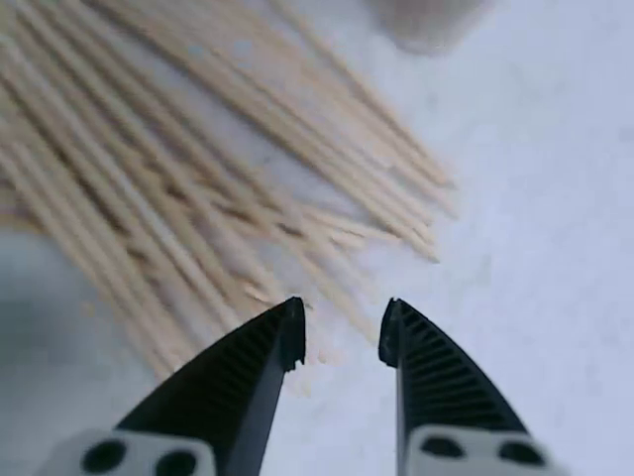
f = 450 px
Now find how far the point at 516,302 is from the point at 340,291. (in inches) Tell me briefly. Around 3.5 in, point to point.
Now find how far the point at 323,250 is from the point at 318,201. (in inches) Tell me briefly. Around 0.8 in, point to point.
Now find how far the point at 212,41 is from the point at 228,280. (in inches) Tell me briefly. Around 3.5 in, point to point.
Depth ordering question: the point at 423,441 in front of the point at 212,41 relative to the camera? yes
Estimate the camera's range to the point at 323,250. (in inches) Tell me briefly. It's about 7.1 in away.
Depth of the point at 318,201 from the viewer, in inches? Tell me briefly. Roughly 7.0 in.
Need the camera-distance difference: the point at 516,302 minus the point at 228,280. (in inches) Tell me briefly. by 1.7 in
